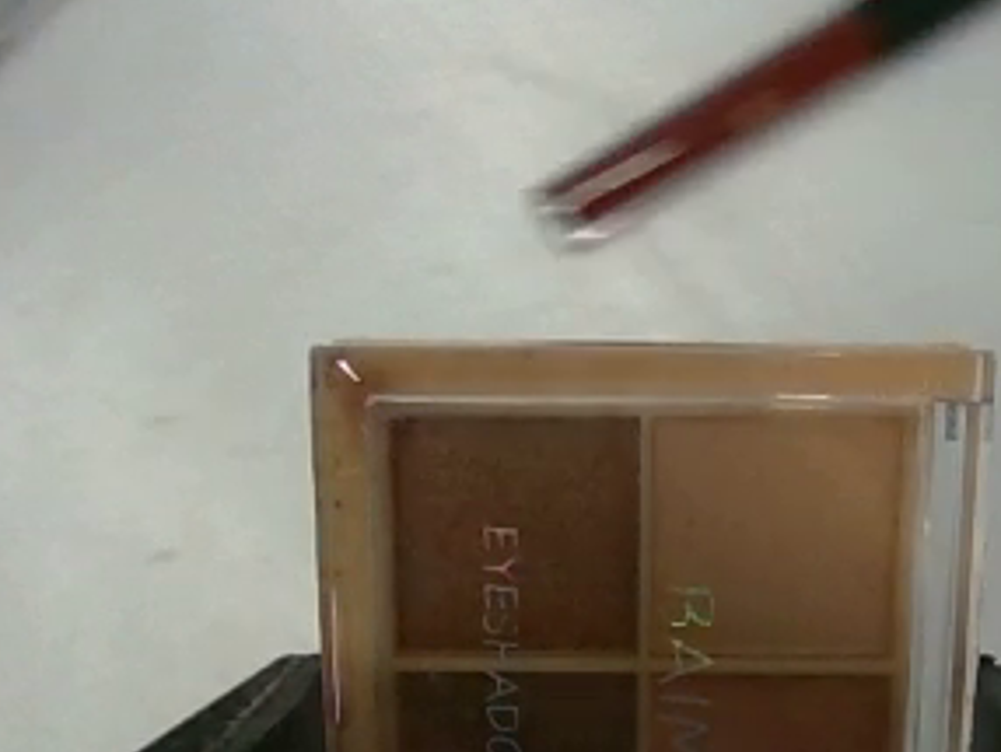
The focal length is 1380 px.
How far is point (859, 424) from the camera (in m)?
0.13
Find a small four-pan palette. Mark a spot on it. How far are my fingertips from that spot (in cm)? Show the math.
Where the fingertips would meet: pixel (646, 688), depth ≈ 14.9 cm
Small four-pan palette: pixel (649, 652), depth ≈ 13.6 cm
Forward = object depth - fingertip depth = 13.6 - 14.9 = -1.3 cm
Right of the fingertips ≈ 0.0 cm
Down from the fingertips ≈ -0.5 cm
Total distance = √(forward² + right² + down²) = √((-1.3)² + 0.0² + (-0.5)²) = 1.4 cm
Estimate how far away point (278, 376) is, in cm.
25.3
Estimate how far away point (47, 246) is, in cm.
24.9
